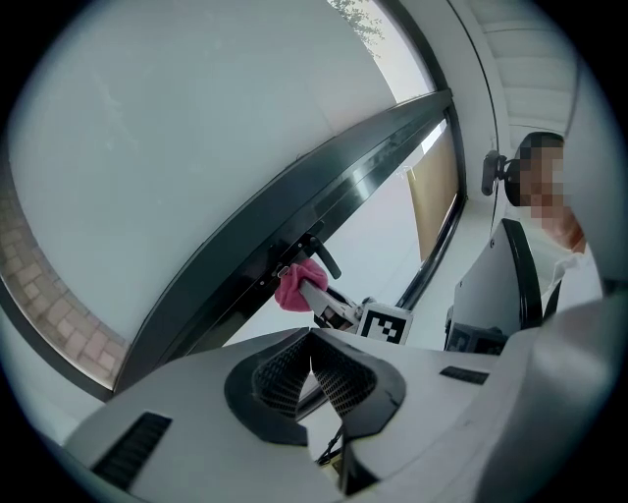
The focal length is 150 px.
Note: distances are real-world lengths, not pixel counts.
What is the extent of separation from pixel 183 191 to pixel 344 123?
410 mm

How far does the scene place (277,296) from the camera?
0.903 ft

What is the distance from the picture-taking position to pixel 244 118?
0.227 meters

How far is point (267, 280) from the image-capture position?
29.9cm

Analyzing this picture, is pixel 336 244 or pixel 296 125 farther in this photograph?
pixel 336 244

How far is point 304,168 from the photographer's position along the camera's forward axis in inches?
9.96

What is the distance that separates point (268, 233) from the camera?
0.251 metres

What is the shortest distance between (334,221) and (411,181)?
523mm

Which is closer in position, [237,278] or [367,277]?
[237,278]

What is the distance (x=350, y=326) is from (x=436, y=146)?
3.547 ft

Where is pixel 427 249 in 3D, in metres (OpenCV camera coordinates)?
(0.824, 0.009, 0.917)

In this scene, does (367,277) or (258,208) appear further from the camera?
(367,277)

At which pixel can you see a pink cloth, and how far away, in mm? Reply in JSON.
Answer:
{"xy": [291, 288], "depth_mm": 262}

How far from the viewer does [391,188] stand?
51.2 centimetres

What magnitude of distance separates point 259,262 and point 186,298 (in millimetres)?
154

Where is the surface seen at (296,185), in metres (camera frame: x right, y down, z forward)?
(-0.029, -0.113, 0.255)

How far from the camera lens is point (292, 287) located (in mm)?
262

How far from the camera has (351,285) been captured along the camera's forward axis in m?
0.560
